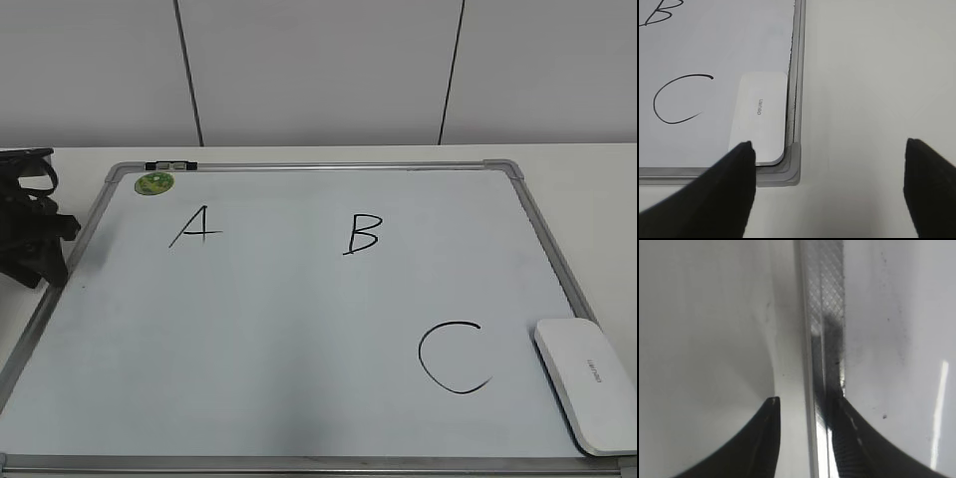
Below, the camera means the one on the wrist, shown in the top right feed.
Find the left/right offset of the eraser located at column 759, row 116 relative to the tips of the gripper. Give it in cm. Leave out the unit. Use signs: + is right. -7.8
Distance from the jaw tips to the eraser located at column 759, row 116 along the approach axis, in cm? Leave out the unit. 21.0
